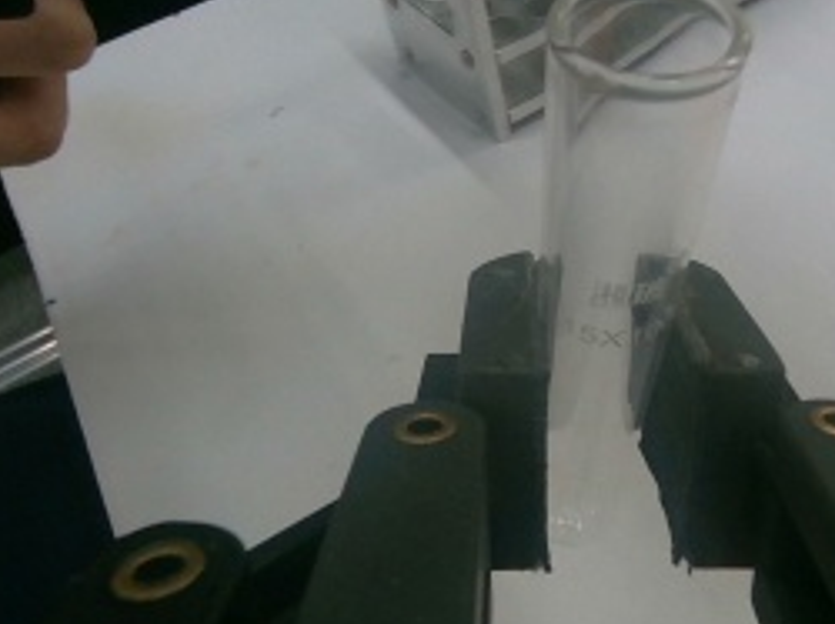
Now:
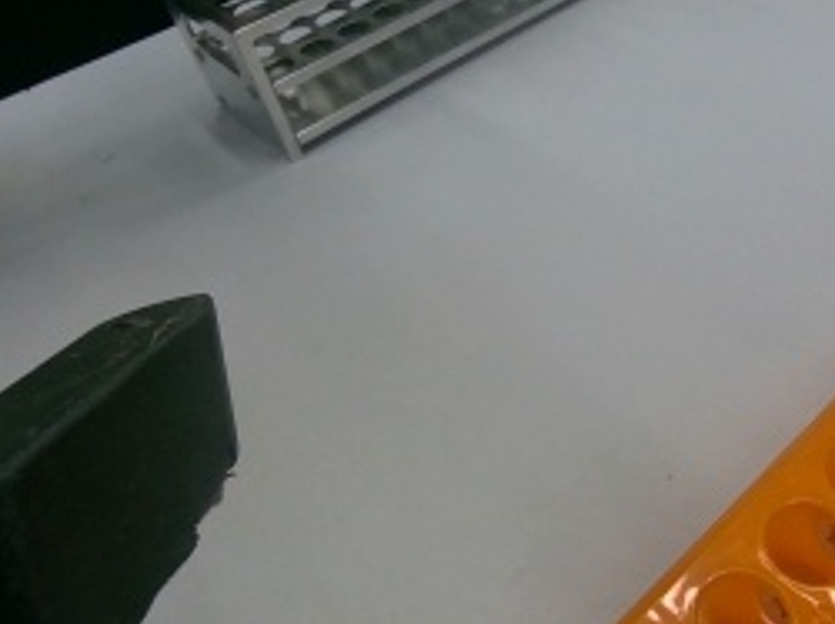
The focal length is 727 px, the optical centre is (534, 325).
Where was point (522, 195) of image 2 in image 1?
[802, 226]
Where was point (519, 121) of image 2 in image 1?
[780, 121]
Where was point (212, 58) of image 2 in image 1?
[410, 5]
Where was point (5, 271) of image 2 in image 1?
[171, 247]
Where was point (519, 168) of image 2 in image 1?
[792, 187]
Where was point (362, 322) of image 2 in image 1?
hidden
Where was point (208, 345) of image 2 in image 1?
on the gripper
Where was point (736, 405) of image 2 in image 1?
out of view
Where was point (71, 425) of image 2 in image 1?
on the gripper
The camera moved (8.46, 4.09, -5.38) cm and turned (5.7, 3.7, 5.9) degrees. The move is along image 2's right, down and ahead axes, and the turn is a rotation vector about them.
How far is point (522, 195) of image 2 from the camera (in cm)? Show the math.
In image 1: (802, 226)
Lens distortion: small
Corrected for the turn = (802, 226) rotated by (-5.7, -3.7, -5.9) degrees = (740, 276)
Disparity in x = 740 − 522 = 218 px
Pixels from centre = 740 − 534 = 206 px
Depth = (focal length × move right − pixels from centre × move ahead) / disparity = (727 × 8.46 − 206 × (-5.38)) / 218 = (6150.42 − (-1108.28)) / 218 = 7258.7 / 218 = 33.3 cm
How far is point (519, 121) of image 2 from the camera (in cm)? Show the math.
In image 1: (780, 121)
Lens distortion: small
Corrected for the turn = (780, 121) rotated by (-5.7, -3.7, -5.9) degrees = (706, 179)
Disparity in x = 706 − 519 = 187 px
Pixels from centre = 706 − 534 = 172 px
Depth = (focal length × move right − pixels from centre × move ahead) / disparity = (727 × 8.46 − 172 × (-5.38)) / 187 = (6150.42 − (-925.36)) / 187 = 7075.78 / 187 = 37.8 cm
